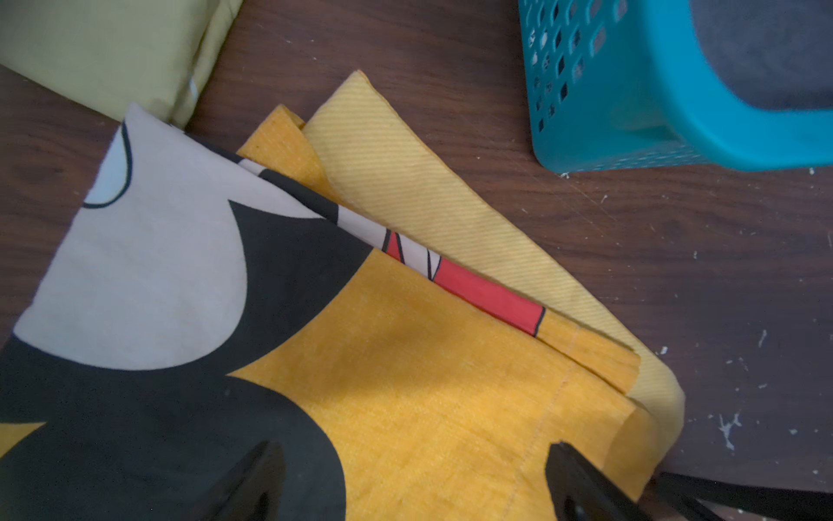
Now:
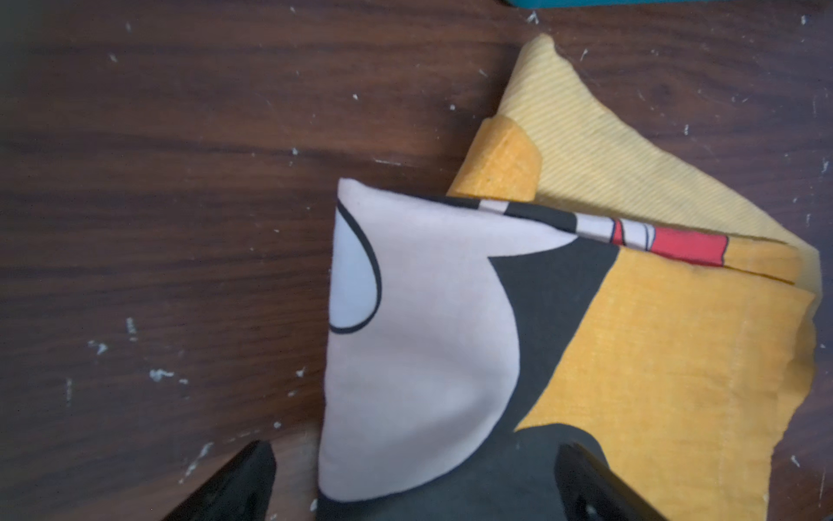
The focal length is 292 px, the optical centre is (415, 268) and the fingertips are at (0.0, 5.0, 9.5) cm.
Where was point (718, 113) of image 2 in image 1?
[726, 243]
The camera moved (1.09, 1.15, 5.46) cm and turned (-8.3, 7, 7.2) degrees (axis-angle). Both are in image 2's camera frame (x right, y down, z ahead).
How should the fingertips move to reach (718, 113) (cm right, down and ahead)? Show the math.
In image 1: (726, 243)
Lens distortion: small
Without the rotation = (726, 243) rotated by (8.3, -7, -7.2) degrees = (659, 171)
Parallax in x = 659 − 718 = -59 px
Pixels from centre = 659 − 415 = 244 px
Depth = (focal length × move right − pixels from centre × move ahead) ÷ parallax = (292 × 1.09 − 244 × 5.46) ÷ (-59) = (318.28 − 1332.24) ÷ (-59) = -1013.96 ÷ (-59) = 17.2 cm
Right of the camera ≈ 17.9 cm
Down from the camera ≈ -8.7 cm
Offset = (right, down, depth) − fingertips = (17.9, -8.7, 17.2) − (0.0, 5.0, 9.5) = (17.9, -13.7, 7.7) cm
Between the fingers? no
